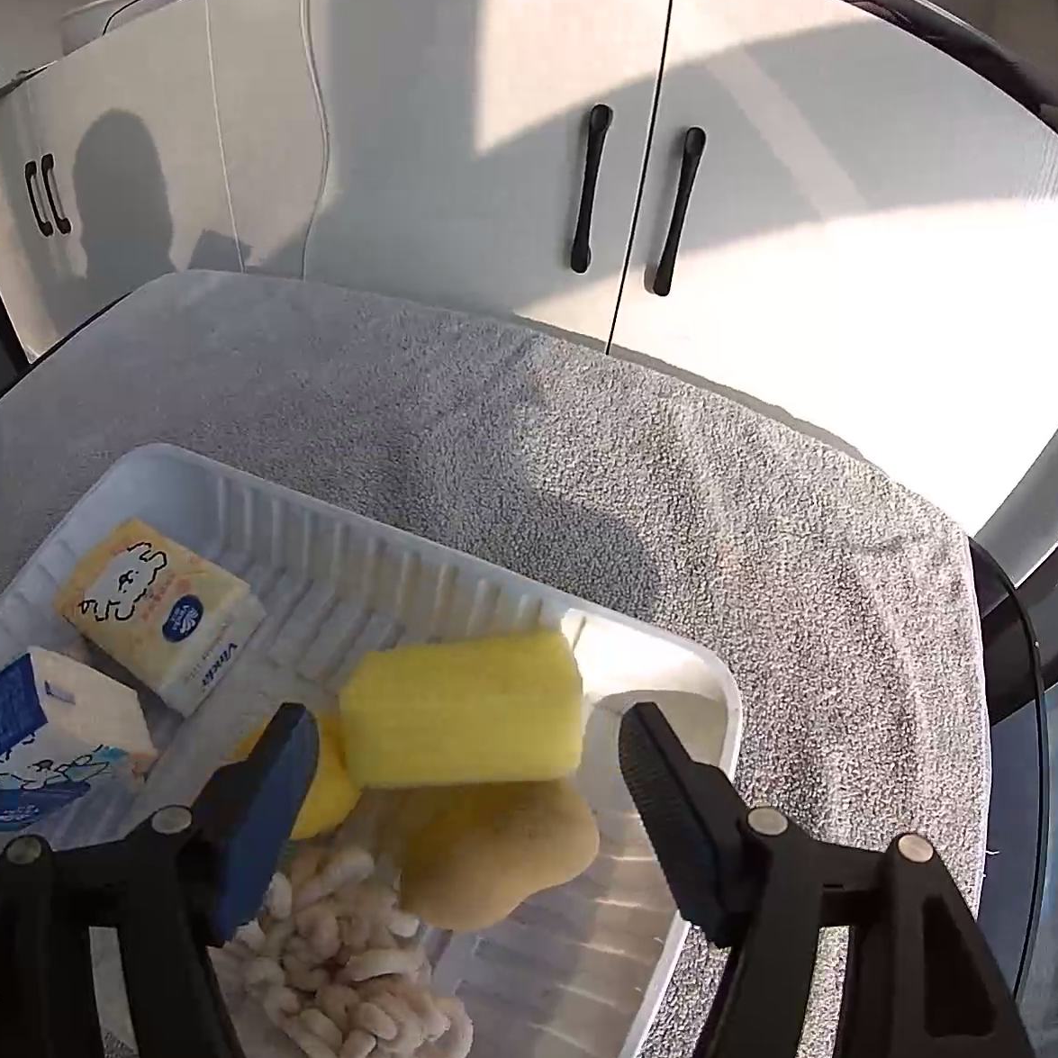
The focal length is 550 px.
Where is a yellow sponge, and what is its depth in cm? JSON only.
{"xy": [466, 710], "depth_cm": 13.4}
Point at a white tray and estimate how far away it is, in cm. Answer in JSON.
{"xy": [562, 987], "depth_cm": 13.2}
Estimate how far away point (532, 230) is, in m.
0.351
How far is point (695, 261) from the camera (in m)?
0.316
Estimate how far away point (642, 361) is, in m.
0.398
